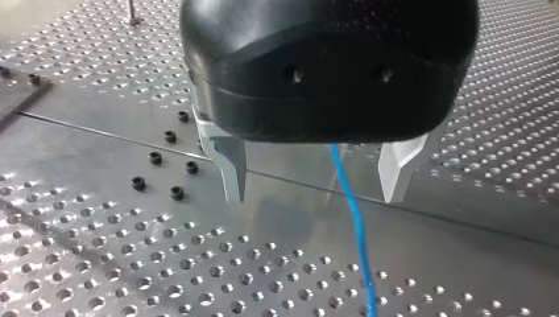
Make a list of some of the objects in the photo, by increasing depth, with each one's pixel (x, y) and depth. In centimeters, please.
- black screw: [177, 193], 30.6 cm
- black screw: [137, 182], 30.7 cm
- black screw: [156, 159], 32.3 cm
- black screw: [191, 167], 32.8 cm
- black screw: [169, 136], 34.5 cm
- black screw: [183, 116], 36.8 cm
- metal post: [132, 20], 48.5 cm

